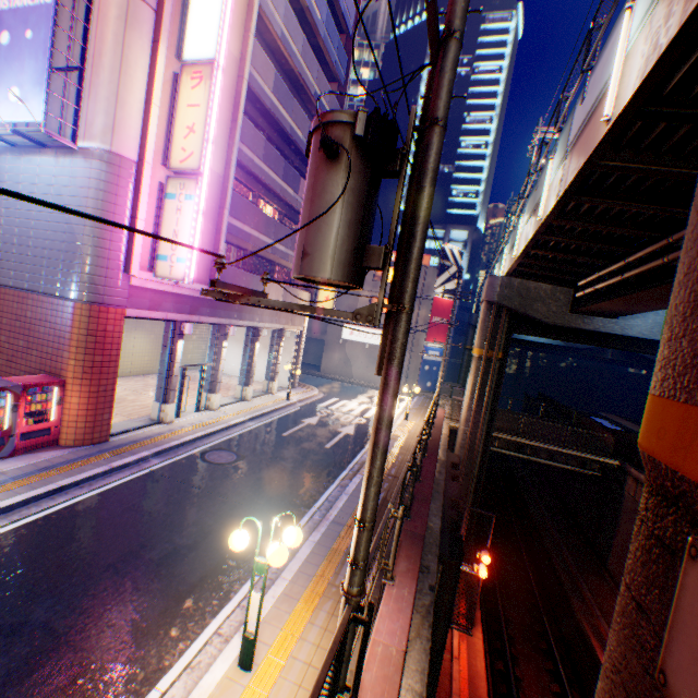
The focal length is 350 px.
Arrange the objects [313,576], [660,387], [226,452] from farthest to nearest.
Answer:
[226,452], [313,576], [660,387]

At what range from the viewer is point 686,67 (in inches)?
195

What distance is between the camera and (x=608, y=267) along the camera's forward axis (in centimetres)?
1322

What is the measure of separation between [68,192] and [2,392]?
6.05 metres

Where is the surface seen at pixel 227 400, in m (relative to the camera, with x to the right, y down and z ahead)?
(-6.64, 2.83, 19.06)

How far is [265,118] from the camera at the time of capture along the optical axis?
18203 millimetres

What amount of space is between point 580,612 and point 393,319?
2046 centimetres

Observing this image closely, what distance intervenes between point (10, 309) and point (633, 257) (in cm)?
2035

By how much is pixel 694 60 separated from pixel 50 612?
12.7m

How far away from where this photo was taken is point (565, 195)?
882 cm

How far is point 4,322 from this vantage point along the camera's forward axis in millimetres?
11477

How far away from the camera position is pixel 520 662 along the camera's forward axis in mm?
14375

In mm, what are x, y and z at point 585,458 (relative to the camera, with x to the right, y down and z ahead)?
(14039, 6517, 20750)

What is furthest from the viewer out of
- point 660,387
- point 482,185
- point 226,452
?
point 482,185

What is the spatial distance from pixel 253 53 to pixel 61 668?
19.5 meters

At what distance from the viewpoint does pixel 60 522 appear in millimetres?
7754

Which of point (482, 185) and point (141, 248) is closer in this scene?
point (141, 248)

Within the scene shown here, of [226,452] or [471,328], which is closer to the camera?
[226,452]

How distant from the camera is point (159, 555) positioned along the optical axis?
7.29 m

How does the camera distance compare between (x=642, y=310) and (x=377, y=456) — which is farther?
(x=642, y=310)

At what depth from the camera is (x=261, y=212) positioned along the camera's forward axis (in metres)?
17.2

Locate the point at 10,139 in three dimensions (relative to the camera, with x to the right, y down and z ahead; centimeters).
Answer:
(-1041, -645, 1073)

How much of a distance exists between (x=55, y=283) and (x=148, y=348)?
37.9 ft
